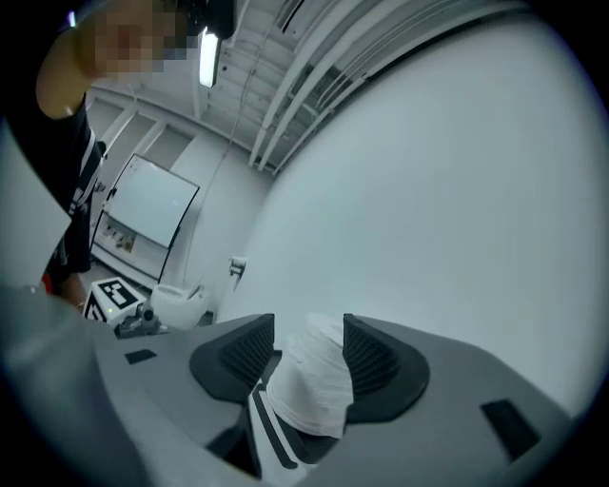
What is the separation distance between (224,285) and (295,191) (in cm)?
146.2

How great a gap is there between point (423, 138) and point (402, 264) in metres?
0.265

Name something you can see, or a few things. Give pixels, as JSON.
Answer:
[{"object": "roll", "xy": [310, 386]}]

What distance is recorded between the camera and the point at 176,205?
121.3 centimetres

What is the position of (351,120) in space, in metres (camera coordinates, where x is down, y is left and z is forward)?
(-0.621, -0.239, 0.586)

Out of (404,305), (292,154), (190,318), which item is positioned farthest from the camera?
(292,154)

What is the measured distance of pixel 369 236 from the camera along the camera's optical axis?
0.236 m

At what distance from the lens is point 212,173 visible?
1694mm

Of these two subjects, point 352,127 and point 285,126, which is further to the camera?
point 285,126

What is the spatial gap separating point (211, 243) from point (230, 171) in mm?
1080

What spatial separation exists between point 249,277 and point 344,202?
687mm

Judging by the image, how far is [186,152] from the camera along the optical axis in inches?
58.78

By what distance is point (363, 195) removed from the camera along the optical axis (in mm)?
294

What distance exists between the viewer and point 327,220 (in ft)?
1.209

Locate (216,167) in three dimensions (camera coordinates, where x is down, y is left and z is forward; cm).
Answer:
(-105.5, 126.0, 173.3)

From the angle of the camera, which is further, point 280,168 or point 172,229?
point 280,168

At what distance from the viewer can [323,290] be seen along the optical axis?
0.892 ft

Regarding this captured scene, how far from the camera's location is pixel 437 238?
0.141 metres
